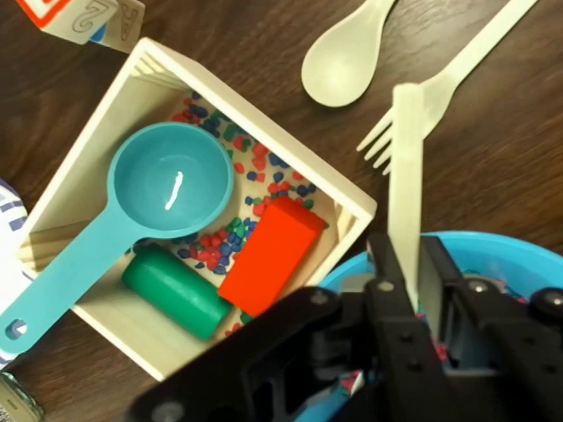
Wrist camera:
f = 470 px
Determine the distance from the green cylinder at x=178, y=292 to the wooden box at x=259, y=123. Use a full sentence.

The 3D distance between the green cylinder and the wooden box comes to 0.107 metres.

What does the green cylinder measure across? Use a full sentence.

The span of the green cylinder from edge to edge is 0.028 metres.

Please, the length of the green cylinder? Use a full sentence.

The actual length of the green cylinder is close to 0.060 metres.

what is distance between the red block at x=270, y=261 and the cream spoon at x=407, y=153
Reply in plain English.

Straight-line distance, the red block to the cream spoon: 0.105 metres.

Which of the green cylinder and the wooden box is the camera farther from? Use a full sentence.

Out of the green cylinder and the wooden box, the one further from the camera is the green cylinder.

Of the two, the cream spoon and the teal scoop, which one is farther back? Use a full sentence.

Comparing the cream spoon with the teal scoop, the object at greater depth is the teal scoop.

